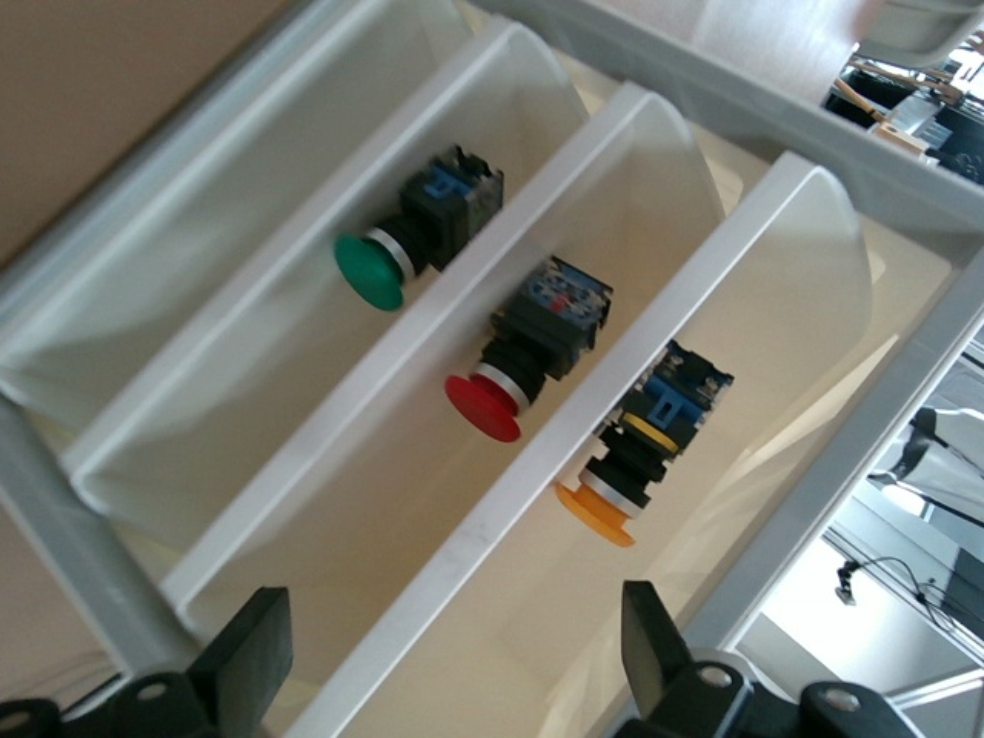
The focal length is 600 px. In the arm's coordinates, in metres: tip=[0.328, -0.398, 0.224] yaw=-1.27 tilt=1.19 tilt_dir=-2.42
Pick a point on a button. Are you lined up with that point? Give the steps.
Button: pixel (615, 492)
Where the gripper would land if lowered vertically: (445, 586)
Gap right in the image ≈ 0.072 m
Gap up in the image ≈ -0.053 m, ignoring height (the point only appears above the landing spot because of the viewpoint)
Image right, in the arm's axes = (cos(yaw), sin(yaw)) = (cos(-1.27), sin(-1.27)) = (0.296, -0.955)
Image up, in the arm's axes = (-sin(yaw), cos(yaw)) = (0.955, 0.296)
Move = gap right × image right + gap up × image up = 0.072 × (0.296, -0.955) + (-0.053) × (0.955, 0.296) = (-0.029, -0.084) m
New position = tip + move = (0.328, -0.398) + (-0.029, -0.084) = (0.299, -0.482) m
Length of the move = √((-0.029)² + (-0.084)²) = 0.089 m
Lined up (within 0.02 m)? 0.089 ≥ 0.02, so no
